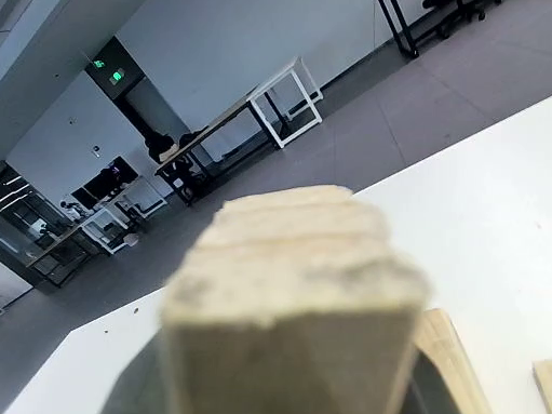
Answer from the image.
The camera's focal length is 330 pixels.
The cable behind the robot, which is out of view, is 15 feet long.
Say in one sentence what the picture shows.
The picture shows a tilted close-up of a blurry tan object above a white table, with an office-like room in the background.
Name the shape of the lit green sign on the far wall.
Roughly rectangular
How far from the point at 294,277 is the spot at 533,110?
43.8 centimeters
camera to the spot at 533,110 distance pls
36.2 centimeters
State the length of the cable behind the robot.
The cable behind the robot is 15 feet long.
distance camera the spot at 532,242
25.3 centimeters
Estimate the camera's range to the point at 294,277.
5.0 centimeters
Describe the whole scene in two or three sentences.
A blurry, light tan object with a ridged top fills the lower middle of a tilted view, close to the camera over a white tabletop. Pieces of light wood lie on the table at the right. Behind it is a room with a grey tiled floor, white walls, desks, chairs, monitors and a lit green sign.
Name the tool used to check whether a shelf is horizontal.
A spirit level
